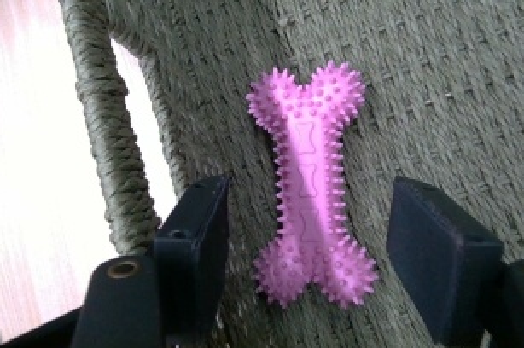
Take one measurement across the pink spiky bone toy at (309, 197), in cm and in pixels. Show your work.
Physical span ≈ 9.3 cm
Edge pixels: (302, 86), (316, 282)
Span in the image = √((316 − 302)² + (282 − 86)²) = 196 px
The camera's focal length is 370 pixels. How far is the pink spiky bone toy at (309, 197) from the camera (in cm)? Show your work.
Depth = focal length × physical span / span in the image = 370 × 9.3 / 196 = 17.6 cm
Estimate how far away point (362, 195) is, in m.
0.197
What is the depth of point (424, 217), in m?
0.086
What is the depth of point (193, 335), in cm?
7.3
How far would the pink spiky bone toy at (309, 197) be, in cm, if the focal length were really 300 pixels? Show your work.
Depth = focal length × physical span / span in the image = 300 × 9.3 / 196 = 14.2 cm
